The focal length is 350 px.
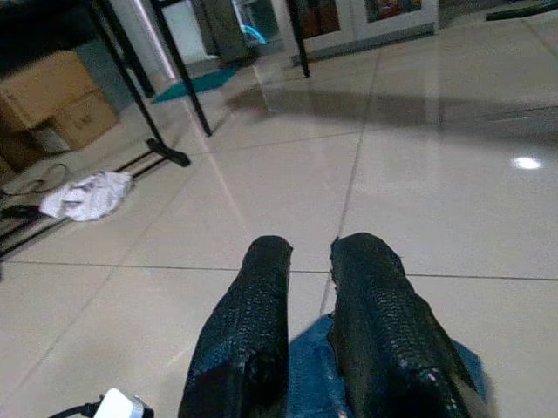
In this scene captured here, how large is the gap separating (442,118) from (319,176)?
39.8cm

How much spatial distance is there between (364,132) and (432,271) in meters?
0.56

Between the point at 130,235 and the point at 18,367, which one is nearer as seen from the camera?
the point at 18,367

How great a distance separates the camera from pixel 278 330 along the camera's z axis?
2.43 inches

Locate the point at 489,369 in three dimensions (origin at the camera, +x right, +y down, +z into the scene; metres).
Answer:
(0.284, 0.224, 0.481)

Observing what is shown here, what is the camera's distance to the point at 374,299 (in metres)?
0.07

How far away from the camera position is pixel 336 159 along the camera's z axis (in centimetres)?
100.0

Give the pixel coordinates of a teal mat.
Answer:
(196, 84)

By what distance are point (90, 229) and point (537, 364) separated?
1144 mm

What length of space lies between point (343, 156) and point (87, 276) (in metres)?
0.76

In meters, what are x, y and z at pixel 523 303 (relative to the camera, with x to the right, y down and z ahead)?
(0.371, 0.150, 0.540)

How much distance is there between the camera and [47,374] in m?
0.69

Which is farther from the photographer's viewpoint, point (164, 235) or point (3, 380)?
point (164, 235)

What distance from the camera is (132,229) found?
103.0 cm

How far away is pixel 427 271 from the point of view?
63.5 cm

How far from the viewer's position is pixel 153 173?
1.29m

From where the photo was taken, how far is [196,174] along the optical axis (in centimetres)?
118.5

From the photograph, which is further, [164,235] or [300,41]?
[300,41]

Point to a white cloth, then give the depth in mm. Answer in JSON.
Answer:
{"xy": [88, 196], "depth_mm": 1227}
